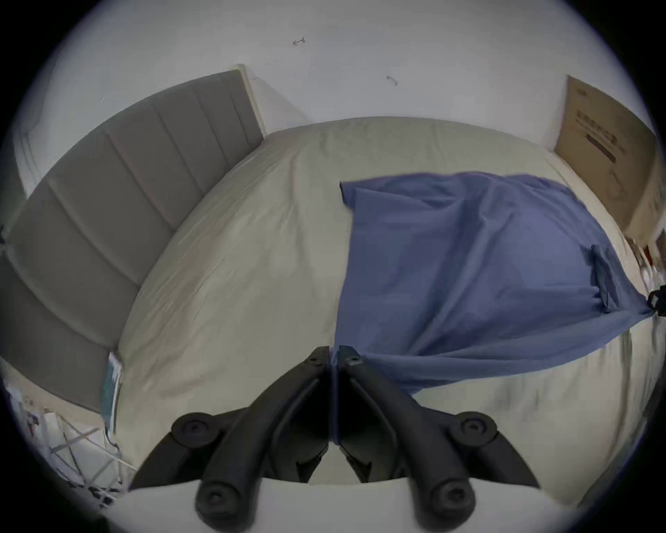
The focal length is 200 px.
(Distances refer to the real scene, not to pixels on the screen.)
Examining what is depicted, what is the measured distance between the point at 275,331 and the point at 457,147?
23.35 inches

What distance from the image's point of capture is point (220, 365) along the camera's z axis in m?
0.183

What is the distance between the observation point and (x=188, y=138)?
1.207 ft

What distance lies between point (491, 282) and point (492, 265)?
23 mm

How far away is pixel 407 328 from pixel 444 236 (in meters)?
0.130

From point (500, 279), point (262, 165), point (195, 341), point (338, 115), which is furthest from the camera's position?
point (338, 115)

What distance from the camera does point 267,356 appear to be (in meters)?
0.184

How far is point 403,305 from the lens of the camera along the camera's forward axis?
184 mm

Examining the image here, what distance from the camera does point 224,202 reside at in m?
0.397

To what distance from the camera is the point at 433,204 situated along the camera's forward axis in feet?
0.849

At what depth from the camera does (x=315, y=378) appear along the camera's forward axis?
76 mm

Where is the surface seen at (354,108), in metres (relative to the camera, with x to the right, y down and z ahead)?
(0.088, -0.657, 0.640)

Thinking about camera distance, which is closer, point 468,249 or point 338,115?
point 468,249

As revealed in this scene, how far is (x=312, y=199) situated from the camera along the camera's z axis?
32.7 centimetres

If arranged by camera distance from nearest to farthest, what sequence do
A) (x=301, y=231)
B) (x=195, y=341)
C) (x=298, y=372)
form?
(x=298, y=372) → (x=195, y=341) → (x=301, y=231)

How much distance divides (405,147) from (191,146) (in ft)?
1.880

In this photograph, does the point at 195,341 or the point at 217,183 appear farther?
the point at 217,183

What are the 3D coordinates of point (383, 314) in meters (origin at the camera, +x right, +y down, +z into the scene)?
(0.049, 0.046, 0.183)

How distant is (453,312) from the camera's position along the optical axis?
0.166 meters

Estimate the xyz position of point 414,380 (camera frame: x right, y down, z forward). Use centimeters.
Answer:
(6.6, 9.1, 13.4)

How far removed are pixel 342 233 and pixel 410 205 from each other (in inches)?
4.20

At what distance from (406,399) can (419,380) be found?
97mm

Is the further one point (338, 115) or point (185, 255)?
point (338, 115)
